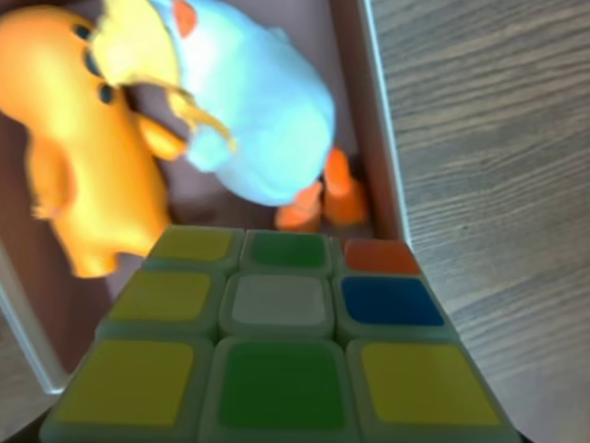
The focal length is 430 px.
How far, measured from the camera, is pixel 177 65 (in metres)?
0.186

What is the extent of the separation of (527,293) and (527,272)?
17mm

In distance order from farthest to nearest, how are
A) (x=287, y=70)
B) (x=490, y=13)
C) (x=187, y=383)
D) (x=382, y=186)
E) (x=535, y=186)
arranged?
(x=535, y=186) > (x=490, y=13) > (x=382, y=186) > (x=287, y=70) > (x=187, y=383)

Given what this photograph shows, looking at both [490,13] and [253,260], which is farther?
[490,13]

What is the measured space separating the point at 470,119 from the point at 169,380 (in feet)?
0.841

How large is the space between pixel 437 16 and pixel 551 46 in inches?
2.79

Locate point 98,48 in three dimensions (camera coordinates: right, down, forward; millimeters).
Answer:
(-85, -75, 180)

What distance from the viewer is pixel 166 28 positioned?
17.5 centimetres

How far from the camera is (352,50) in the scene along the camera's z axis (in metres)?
0.210

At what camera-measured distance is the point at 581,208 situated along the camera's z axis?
11.36 inches

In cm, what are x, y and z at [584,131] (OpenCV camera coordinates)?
(18.1, -5.7, 27.2)

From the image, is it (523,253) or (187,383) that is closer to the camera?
(187,383)

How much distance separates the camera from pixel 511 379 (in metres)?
0.331

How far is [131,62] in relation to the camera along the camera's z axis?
18.2cm

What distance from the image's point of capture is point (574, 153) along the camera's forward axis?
0.277 m

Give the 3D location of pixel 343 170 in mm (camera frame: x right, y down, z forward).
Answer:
(27, -29, 242)

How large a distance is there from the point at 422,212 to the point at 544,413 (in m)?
0.201

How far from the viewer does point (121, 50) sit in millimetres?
179

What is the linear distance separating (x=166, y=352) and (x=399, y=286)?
4.7 centimetres

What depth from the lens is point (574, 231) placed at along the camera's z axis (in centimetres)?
29.4

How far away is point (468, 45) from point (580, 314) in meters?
0.209

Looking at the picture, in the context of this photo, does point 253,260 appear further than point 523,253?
No

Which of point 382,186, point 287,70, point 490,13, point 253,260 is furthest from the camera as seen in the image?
point 490,13
